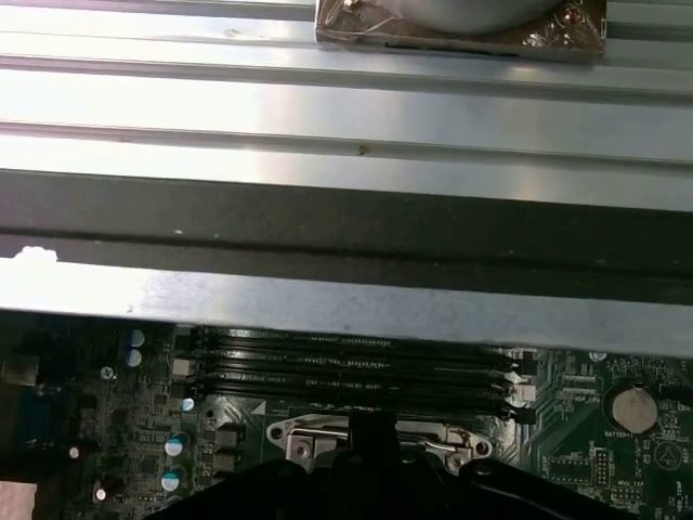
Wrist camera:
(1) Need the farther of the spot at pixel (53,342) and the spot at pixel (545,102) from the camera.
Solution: spot at pixel (545,102)
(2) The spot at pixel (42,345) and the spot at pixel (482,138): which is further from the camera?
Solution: spot at pixel (482,138)
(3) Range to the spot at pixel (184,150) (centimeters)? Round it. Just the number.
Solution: 24
